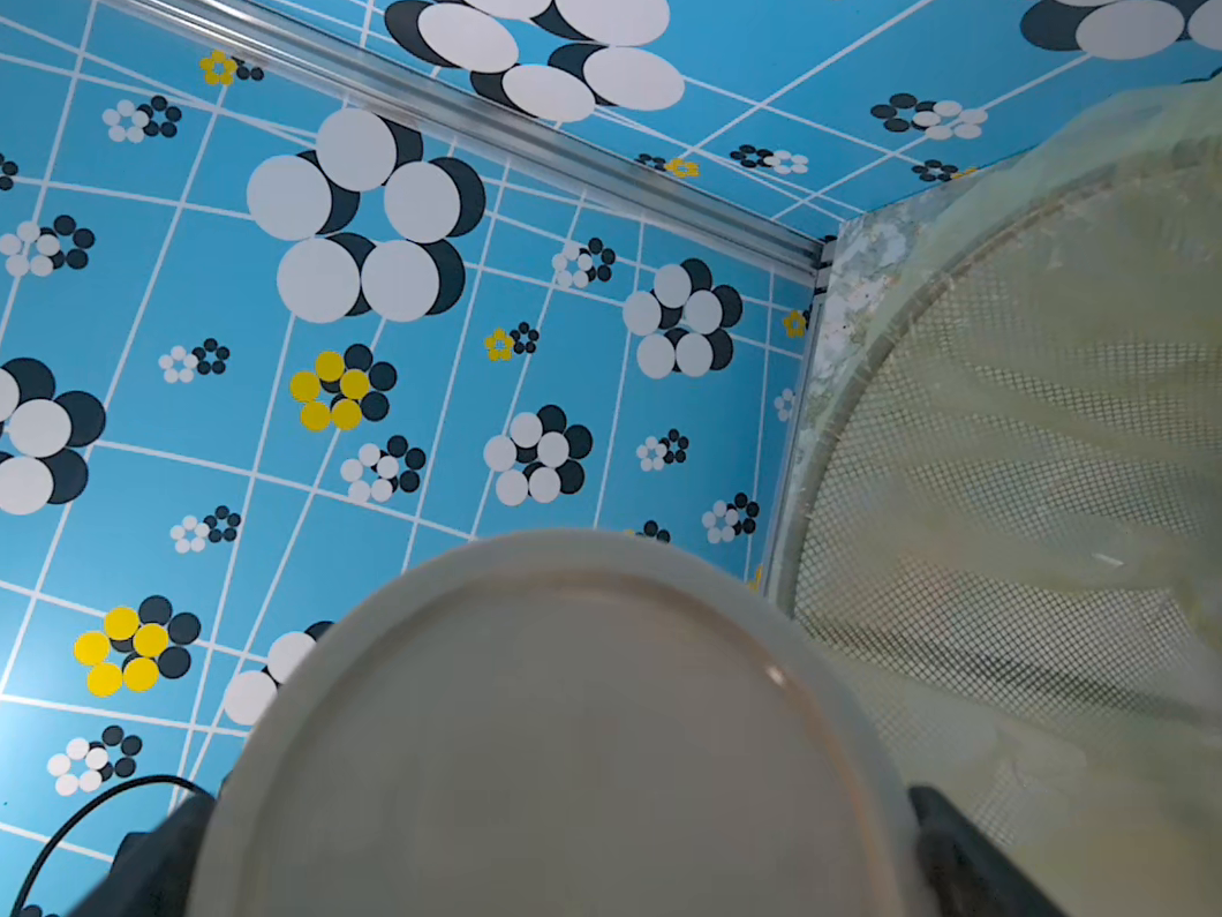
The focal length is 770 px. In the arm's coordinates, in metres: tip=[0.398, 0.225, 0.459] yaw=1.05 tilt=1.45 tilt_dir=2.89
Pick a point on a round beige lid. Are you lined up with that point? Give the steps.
Round beige lid: pixel (625, 822)
Spot straight below the gripper: (538, 837)
Offset right in the picture: about 0.014 m
Offset up in the picture: about -0.002 m
Picture right, in the arm's axes = (cos(yaw), sin(yaw)) = (cos(1.05), sin(1.05)) = (0.498, 0.867)
Picture up, in the arm's axes = (-sin(yaw), cos(yaw)) = (-0.867, 0.498)
Move = offset right * picture right + offset up * picture up = 0.014 * (0.498, 0.867) + (-0.002) * (-0.867, 0.498) = (0.009, 0.011) m
New position = tip + move = (0.398, 0.225) + (0.009, 0.011) = (0.407, 0.236) m
Distance to move = sqrt(0.009^2 + 0.011^2) = 0.014 m
Lined up (within 0.02 m)? 0.014 < 0.02, so yes
